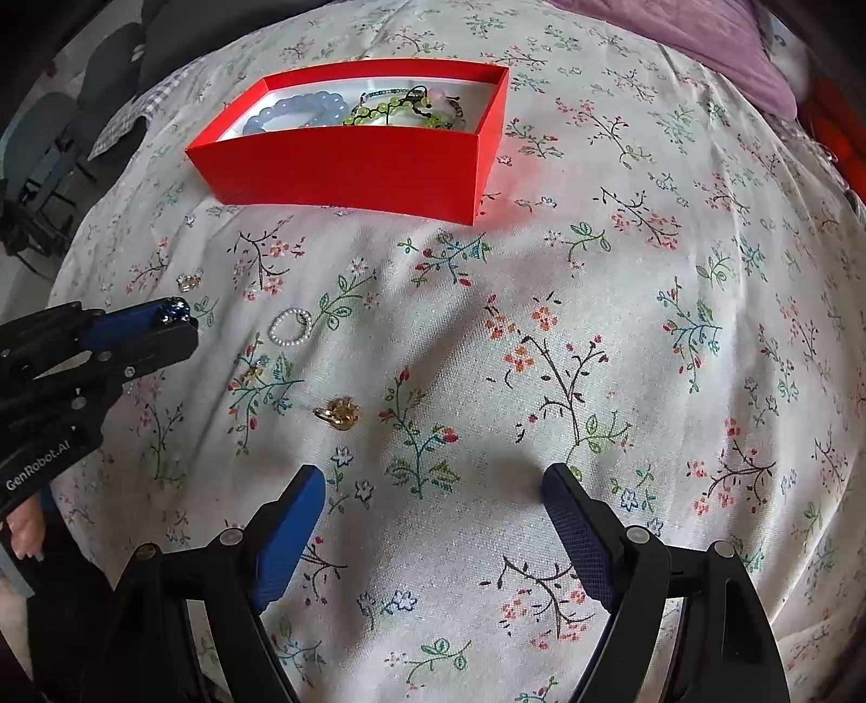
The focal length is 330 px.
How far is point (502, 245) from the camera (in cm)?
14.6
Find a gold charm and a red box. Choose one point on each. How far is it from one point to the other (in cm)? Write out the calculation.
Gold charm: at (341, 413), depth ≈ 13.7 cm
Red box: at (425, 172), depth ≈ 12.8 cm
Offset in the image plane ≈ 11.3 cm
Depth offset = 13.7 - 12.8 = 0.9 cm
Total distance = √(offset in the image plane² + depth offset²) = √(11.3² + 0.9²) = 11.3 cm
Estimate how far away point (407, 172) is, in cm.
13.0
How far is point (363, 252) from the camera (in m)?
0.15
